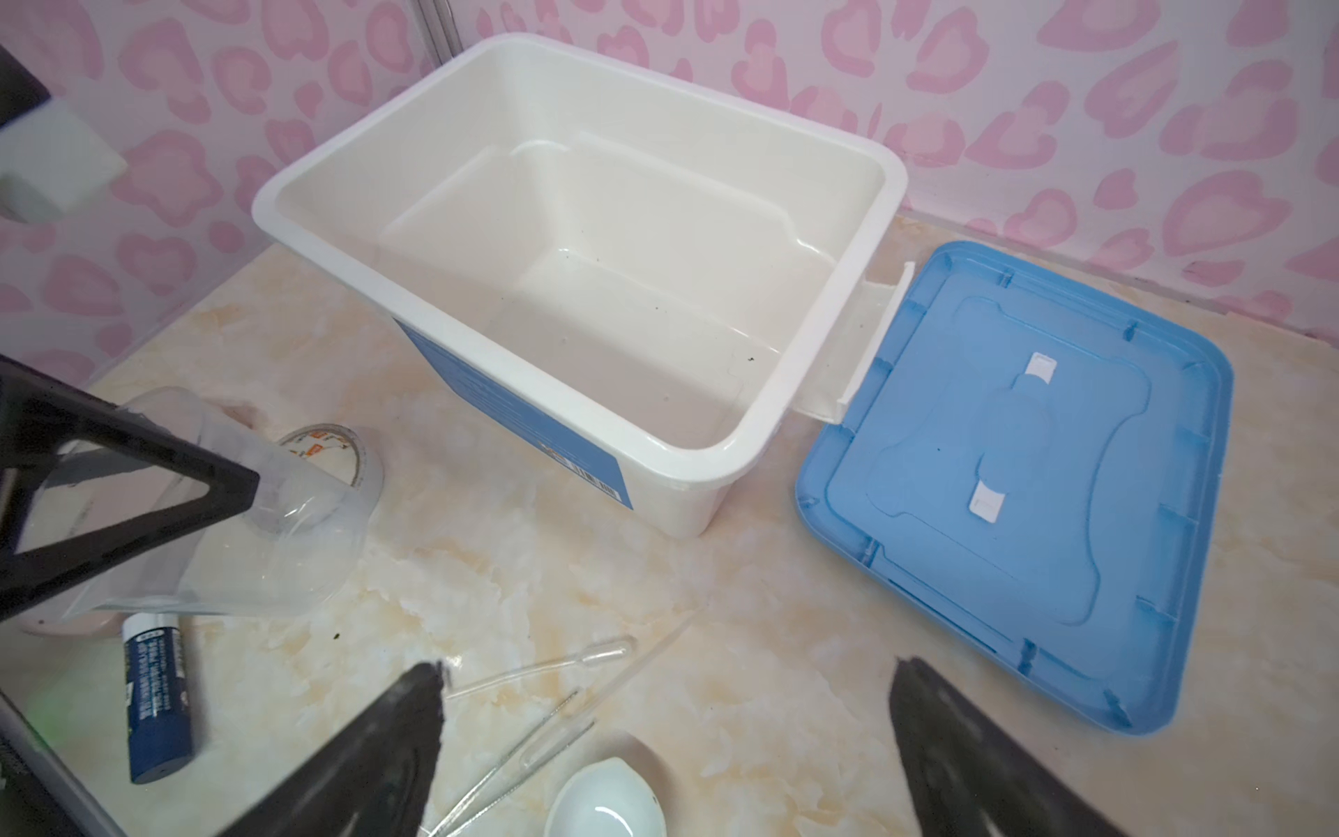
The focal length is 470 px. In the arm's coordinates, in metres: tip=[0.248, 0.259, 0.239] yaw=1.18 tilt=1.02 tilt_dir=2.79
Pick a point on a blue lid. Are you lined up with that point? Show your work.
Blue lid: at (1015, 472)
Where the gripper would land if lowered straight down: (680, 714)
Gap right in the picture ~ 0.256 m
Gap up in the picture ~ 0.145 m
Picture right, in the arm's axes = (cos(yaw), sin(yaw)) = (cos(1.18), sin(1.18)) = (0.381, 0.925)
Picture up, in the arm's axes = (-sin(yaw), cos(yaw)) = (-0.925, 0.381)
Move = gap right * picture right + gap up * picture up = 0.256 * (0.381, 0.925) + 0.145 * (-0.925, 0.381) = (-0.037, 0.292) m
Target = tip + move = (0.248, 0.259) + (-0.037, 0.292) = (0.211, 0.551) m
Distance to move = sqrt((-0.037)**2 + 0.292**2) = 0.294 m
Lined up (within 0.02 m)? 0.294 >= 0.02, so no
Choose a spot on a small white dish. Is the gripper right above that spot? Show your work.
Small white dish: at (607, 803)
Where the gripper would land if lowered straight down: (680, 714)
Gap right in the picture ~ -0.041 m
Gap up in the picture ~ -0.040 m
Picture right, in the arm's axes = (cos(yaw), sin(yaw)) = (cos(1.18), sin(1.18)) = (0.381, 0.925)
Picture up, in the arm's axes = (-sin(yaw), cos(yaw)) = (-0.925, 0.381)
Move = gap right * picture right + gap up * picture up = -0.041 * (0.381, 0.925) + (-0.040) * (-0.925, 0.381) = (0.021, -0.053) m
Target = tip + move = (0.248, 0.259) + (0.021, -0.053) = (0.269, 0.206) m
Distance to move = sqrt(0.021**2 + (-0.053)**2) = 0.057 m
Lined up (within 0.02 m)? 0.057 >= 0.02, so no
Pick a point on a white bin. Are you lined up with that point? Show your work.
White bin: at (611, 236)
Where the gripper would land if lowered straight down: (680, 714)
Gap right in the picture ~ -0.056 m
Gap up in the picture ~ 0.357 m
Picture right, in the arm's axes = (cos(yaw), sin(yaw)) = (cos(1.18), sin(1.18)) = (0.381, 0.925)
Picture up, in the arm's axes = (-sin(yaw), cos(yaw)) = (-0.925, 0.381)
Move = gap right * picture right + gap up * picture up = -0.056 * (0.381, 0.925) + 0.357 * (-0.925, 0.381) = (-0.352, 0.084) m
Target = tip + move = (0.248, 0.259) + (-0.352, 0.084) = (-0.104, 0.343) m
Distance to move = sqrt((-0.352)**2 + 0.084**2) = 0.362 m
Lined up (within 0.02 m)? 0.362 >= 0.02, so no
